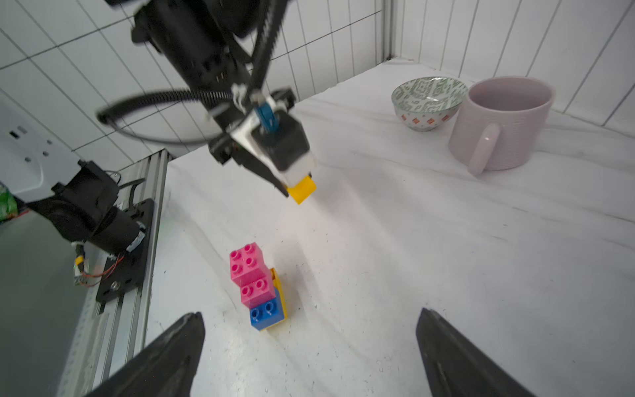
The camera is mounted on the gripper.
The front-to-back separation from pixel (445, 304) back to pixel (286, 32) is 34 centimeters.
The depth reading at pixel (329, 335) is 24 centimeters.
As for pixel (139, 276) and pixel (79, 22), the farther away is pixel (79, 22).
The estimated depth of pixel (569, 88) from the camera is 35 centimeters.
